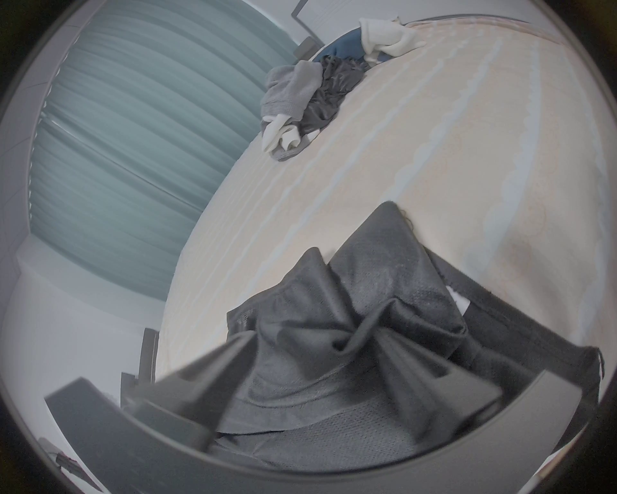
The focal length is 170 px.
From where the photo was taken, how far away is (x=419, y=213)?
100mm

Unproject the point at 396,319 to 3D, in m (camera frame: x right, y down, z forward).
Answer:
(0.049, 0.040, 0.082)

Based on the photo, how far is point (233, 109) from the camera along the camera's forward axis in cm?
103.4

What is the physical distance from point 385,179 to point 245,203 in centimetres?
32.5

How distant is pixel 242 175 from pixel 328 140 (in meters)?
0.468

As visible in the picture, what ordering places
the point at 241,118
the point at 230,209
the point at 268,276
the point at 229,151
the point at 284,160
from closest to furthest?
1. the point at 268,276
2. the point at 284,160
3. the point at 230,209
4. the point at 241,118
5. the point at 229,151

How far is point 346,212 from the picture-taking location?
0.148 m

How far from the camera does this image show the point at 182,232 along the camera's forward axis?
4.888 feet

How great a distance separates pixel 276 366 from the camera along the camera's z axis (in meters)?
0.107

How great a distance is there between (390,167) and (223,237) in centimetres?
39.3

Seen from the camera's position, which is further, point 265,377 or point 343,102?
point 343,102

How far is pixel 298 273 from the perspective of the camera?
131 millimetres

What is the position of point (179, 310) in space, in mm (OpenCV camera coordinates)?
(-474, 232, 496)

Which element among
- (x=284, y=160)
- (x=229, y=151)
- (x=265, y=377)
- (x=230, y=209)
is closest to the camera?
(x=265, y=377)

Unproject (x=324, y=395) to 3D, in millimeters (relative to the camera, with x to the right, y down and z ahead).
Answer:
(10, 90, 81)

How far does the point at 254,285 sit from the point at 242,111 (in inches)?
59.62

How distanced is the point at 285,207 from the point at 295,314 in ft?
0.495

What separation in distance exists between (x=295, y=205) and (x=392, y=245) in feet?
0.480

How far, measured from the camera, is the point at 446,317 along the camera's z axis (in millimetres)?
63

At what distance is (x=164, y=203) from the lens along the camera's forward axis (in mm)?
1247

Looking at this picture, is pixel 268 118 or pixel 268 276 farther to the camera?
pixel 268 118

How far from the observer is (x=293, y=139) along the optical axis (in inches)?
10.13

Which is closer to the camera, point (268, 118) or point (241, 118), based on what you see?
point (268, 118)
